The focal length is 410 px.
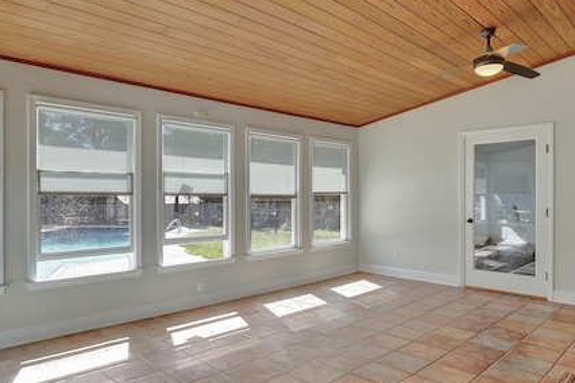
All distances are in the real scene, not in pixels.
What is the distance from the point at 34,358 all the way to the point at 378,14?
410cm

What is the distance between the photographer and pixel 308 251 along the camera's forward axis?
6.26 metres

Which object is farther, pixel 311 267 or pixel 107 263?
pixel 311 267

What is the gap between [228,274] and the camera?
5162 mm

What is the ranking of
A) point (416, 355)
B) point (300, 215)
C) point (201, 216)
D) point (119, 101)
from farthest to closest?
point (300, 215) → point (201, 216) → point (119, 101) → point (416, 355)

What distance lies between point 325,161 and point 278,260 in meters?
1.90

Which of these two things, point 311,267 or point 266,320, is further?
point 311,267

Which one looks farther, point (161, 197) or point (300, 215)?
point (300, 215)

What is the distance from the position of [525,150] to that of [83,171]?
17.8ft

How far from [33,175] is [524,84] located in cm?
588

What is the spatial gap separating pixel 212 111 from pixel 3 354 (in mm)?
3330

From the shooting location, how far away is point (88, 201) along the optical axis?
13.0 ft

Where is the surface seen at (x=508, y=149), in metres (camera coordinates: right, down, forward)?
(2.93, -0.56, 5.77)

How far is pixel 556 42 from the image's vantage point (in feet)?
15.7

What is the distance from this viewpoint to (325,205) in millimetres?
6709

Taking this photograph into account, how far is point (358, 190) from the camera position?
23.7 ft

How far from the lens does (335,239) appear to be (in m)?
6.89

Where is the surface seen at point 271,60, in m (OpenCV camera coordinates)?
(-0.17, -1.34, 4.19)

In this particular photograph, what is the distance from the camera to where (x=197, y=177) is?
4896mm

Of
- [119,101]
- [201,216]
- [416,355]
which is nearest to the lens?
[416,355]

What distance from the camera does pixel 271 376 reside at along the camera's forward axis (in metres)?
3.01

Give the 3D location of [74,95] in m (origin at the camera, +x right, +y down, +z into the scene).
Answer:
(-2.09, -0.95, 3.84)

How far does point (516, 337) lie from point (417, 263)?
2478 millimetres
